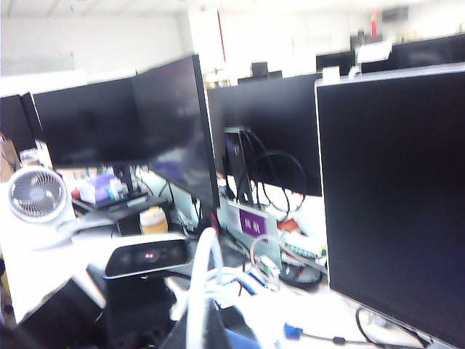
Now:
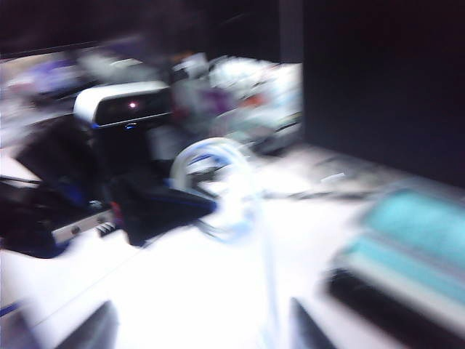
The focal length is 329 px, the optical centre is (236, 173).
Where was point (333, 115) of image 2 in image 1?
[371, 265]
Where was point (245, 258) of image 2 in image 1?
out of view
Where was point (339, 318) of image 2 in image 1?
out of view
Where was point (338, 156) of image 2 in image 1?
[379, 309]
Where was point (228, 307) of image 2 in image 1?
out of view
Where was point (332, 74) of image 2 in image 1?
[368, 227]
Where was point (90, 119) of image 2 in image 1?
moved
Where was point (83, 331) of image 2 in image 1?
on the gripper
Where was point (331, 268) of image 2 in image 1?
out of view
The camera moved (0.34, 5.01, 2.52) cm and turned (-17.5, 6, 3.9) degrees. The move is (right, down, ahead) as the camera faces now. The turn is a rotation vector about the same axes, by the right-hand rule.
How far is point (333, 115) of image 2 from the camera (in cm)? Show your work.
Same point in image 1: (371, 265)
Lens distortion: small
With the camera's turn undone = (371, 265) rotated by (17.5, -6, -3.9) degrees = (331, 153)
Shift in y = 153 - 115 = 38 px
Pixels from centre = 153 - 173 = -20 px
Depth = (focal length · move down - pixels from centre · move ahead) / shift = (329 · 5.01 - (-20) · 2.52) / 38 = (1648.29 - (-50.4)) / 38 = 1698.69 / 38 = 44.7 cm
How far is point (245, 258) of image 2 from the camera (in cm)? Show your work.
Same point in image 1: out of view, so can't triangulate
Depth by eye ≈ 59.1 cm
